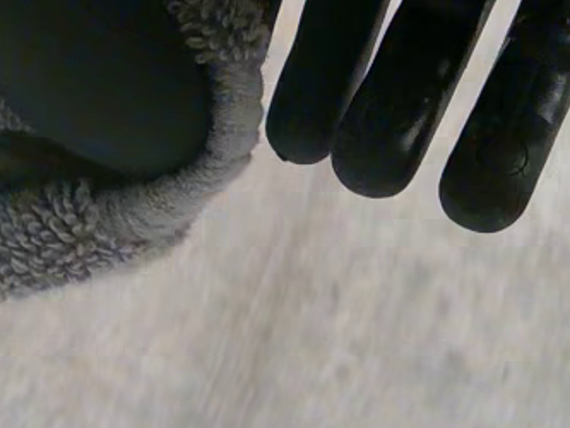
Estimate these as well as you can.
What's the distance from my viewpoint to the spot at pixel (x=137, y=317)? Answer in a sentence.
The spot at pixel (x=137, y=317) appears at a camera distance of 71.5 cm.
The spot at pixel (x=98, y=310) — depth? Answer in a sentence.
The camera is separated from the spot at pixel (x=98, y=310) by 73.0 cm.
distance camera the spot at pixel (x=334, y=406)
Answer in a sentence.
From the viewpoint of this photo, the spot at pixel (x=334, y=406) is 63.4 cm away.
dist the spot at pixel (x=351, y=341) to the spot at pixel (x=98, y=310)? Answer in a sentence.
In the real scene, the spot at pixel (x=351, y=341) and the spot at pixel (x=98, y=310) are separated by 28.0 cm, point to point.
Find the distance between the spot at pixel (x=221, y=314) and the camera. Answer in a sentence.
As far as I can tell, the spot at pixel (x=221, y=314) is 69.0 cm from the camera.
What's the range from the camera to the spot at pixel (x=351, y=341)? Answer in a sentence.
In camera coordinates, the spot at pixel (x=351, y=341) has a depth of 64.5 cm.
